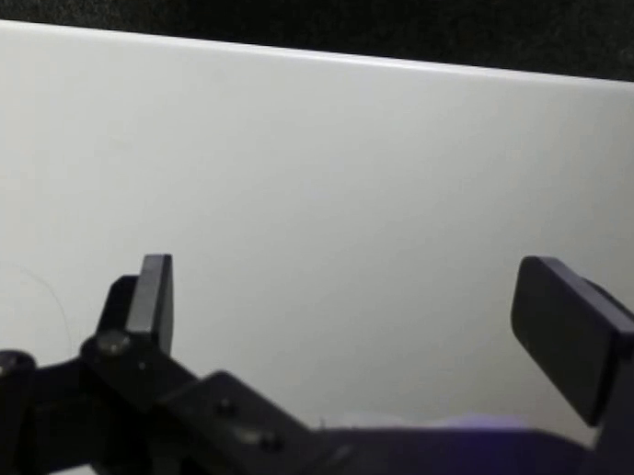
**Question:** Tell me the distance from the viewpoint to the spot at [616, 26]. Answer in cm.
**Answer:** I'd estimate 116.8 cm.

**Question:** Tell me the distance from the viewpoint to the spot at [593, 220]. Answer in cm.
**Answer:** I'd estimate 31.0 cm.

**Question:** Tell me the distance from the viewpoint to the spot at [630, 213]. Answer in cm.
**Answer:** I'd estimate 31.0 cm.

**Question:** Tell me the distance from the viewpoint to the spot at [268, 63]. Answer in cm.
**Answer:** I'd estimate 28.6 cm.

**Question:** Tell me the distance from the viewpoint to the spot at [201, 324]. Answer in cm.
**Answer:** I'd estimate 32.0 cm.

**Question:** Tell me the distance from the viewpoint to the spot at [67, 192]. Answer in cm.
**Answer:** I'd estimate 30.0 cm.

